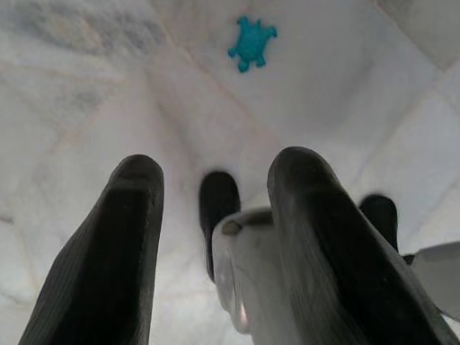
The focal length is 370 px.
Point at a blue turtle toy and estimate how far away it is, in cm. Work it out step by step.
Pixel: (252, 41)
Opposite edges: (243, 71), (259, 20)
Size in pixels = sqrt((259 - 243)^2 + (71 - 20)^2) = 53 px
Real size: about 9.1 cm
Distance = focal length * real size / size in pixels = 370 * 9.1 / 53 = 63.5 cm
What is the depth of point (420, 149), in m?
0.65
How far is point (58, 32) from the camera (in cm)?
64.0
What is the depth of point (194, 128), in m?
0.64
